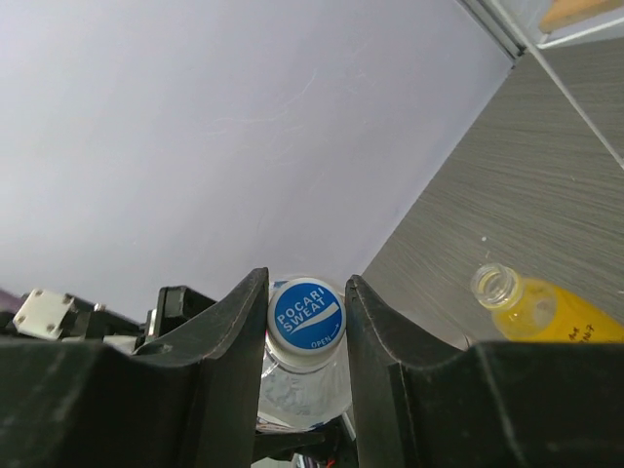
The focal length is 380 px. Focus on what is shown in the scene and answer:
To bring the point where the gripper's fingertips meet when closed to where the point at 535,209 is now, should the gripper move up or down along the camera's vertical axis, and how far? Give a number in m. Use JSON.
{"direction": "up", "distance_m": 0.051}

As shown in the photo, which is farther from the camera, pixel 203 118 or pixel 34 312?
pixel 203 118

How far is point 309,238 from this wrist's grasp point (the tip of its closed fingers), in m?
0.662

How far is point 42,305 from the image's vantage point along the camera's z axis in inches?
7.10

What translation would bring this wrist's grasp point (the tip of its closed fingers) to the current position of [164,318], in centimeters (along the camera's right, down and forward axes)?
(-9.0, 3.5, 8.7)

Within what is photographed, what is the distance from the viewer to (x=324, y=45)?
69.2 cm

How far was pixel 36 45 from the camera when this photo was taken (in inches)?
23.28

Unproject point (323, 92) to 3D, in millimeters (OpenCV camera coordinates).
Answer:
(18, -267, 720)

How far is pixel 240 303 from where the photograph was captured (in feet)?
0.345

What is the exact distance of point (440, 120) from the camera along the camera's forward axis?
0.791 metres

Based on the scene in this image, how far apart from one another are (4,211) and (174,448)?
79.4cm

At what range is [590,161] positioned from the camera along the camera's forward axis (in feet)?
1.587

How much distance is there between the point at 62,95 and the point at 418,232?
2.139 feet

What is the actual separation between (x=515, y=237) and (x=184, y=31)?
61.0cm

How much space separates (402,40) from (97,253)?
70.9 cm

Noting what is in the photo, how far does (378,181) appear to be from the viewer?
0.805 m

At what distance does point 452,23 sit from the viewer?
73.2 centimetres

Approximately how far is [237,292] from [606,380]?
97mm

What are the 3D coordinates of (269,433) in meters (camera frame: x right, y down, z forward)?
(-0.029, 0.134, 0.254)

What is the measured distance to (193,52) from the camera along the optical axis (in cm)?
64.7

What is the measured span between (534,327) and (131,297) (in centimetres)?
73.1

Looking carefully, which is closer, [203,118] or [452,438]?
[452,438]

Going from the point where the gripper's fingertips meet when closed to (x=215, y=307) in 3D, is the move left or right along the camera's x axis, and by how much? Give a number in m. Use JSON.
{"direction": "left", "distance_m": 0.023}

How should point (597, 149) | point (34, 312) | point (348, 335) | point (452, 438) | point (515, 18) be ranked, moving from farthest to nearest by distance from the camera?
point (515, 18) > point (597, 149) > point (34, 312) > point (348, 335) > point (452, 438)

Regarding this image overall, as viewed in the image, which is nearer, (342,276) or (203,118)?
(203,118)

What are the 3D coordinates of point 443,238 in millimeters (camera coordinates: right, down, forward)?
(218, 8, 641)

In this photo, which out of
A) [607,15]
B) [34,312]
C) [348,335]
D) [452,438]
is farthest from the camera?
[607,15]
